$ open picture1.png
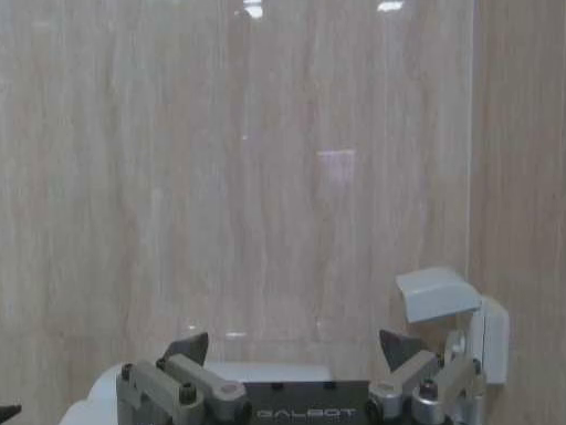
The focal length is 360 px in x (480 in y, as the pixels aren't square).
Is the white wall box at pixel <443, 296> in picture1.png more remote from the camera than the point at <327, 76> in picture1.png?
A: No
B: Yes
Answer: A: No
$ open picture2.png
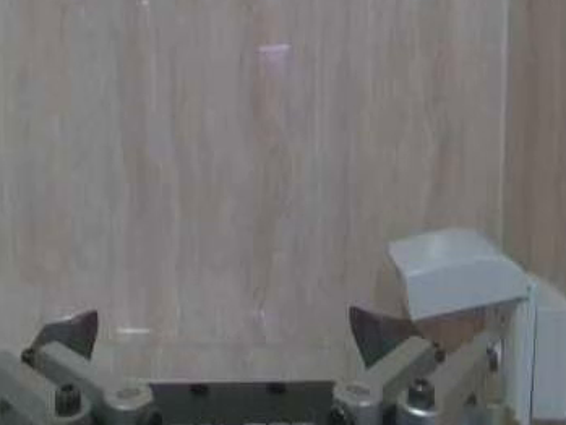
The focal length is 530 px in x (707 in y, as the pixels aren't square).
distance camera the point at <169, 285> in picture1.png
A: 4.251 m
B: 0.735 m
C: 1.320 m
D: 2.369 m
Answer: B: 0.735 m
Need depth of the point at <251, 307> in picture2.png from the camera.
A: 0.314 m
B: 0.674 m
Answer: B: 0.674 m
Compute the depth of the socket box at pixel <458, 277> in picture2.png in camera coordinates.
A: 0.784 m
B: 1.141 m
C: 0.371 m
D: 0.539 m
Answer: D: 0.539 m
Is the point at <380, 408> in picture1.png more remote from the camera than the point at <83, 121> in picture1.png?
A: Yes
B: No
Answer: B: No
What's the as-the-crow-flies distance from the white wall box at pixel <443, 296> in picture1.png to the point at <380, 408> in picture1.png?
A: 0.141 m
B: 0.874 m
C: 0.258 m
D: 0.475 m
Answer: D: 0.475 m
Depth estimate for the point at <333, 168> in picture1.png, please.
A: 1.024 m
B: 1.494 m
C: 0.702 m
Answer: C: 0.702 m
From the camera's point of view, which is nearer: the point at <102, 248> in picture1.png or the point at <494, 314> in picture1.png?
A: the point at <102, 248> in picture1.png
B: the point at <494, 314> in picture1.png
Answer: B: the point at <494, 314> in picture1.png
